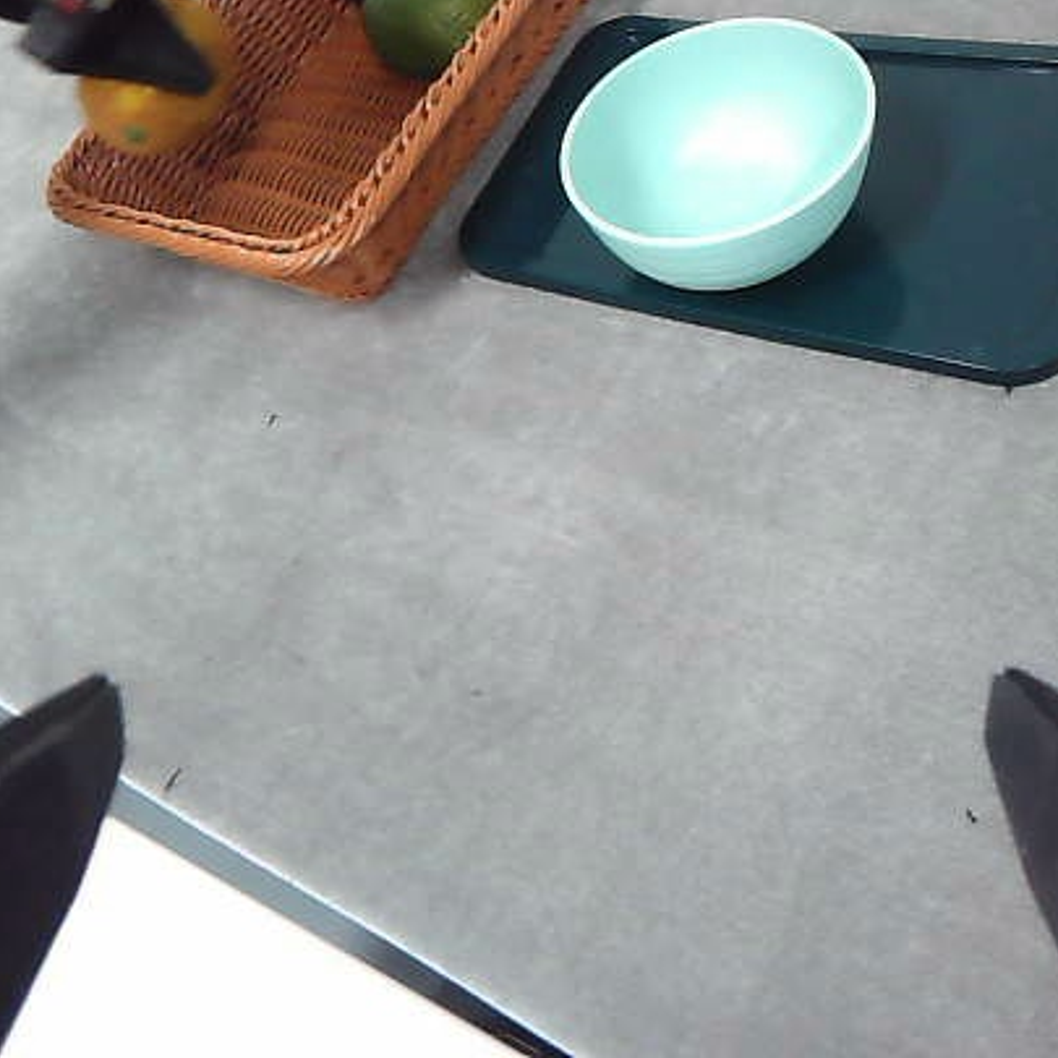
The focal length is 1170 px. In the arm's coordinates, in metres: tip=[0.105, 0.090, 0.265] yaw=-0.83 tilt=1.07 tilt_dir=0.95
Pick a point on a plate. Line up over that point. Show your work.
Plate: pixel (1001, 225)
Spot straight below the gripper: below the image
Error right in the image ≈ 0.090 m
Error up in the image ≈ 0.285 m
Image right, in the arm's axes = (cos(yaw), sin(yaw)) = (cos(-0.83), sin(-0.83)) = (0.675, -0.738)
Image up, in the arm's axes = (-sin(yaw), cos(yaw)) = (0.738, 0.675)
Move = error right · image right + error up · image up = 0.090 · (0.675, -0.738) + 0.285 · (0.738, 0.675) = (0.271, 0.126) m
Target = tip + move = (0.105, 0.090) + (0.271, 0.126) = (0.376, 0.216) m
Distance to move = √(0.271² + 0.126²) = 0.299 m
Lined up already (within 0.02 m)? 0.299 ≥ 0.02, so no
